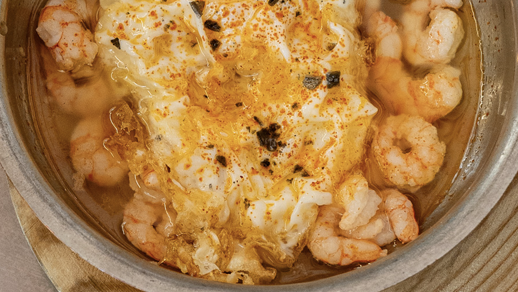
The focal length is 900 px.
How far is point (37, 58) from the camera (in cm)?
30.8
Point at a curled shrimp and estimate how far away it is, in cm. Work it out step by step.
Pixel: (403, 84)
Edge pixels: (367, 26), (446, 114)
Size in pixels = sqrt((446 - 367)^2 + (114 - 26)^2) = 118 px
True size: about 4.2 cm
Depth = focal length * true size / size in pixels = 900 * 4.2 / 118 = 32.0 cm
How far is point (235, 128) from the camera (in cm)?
31.3
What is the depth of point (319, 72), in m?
0.314
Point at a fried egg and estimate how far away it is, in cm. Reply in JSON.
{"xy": [233, 62], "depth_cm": 31.6}
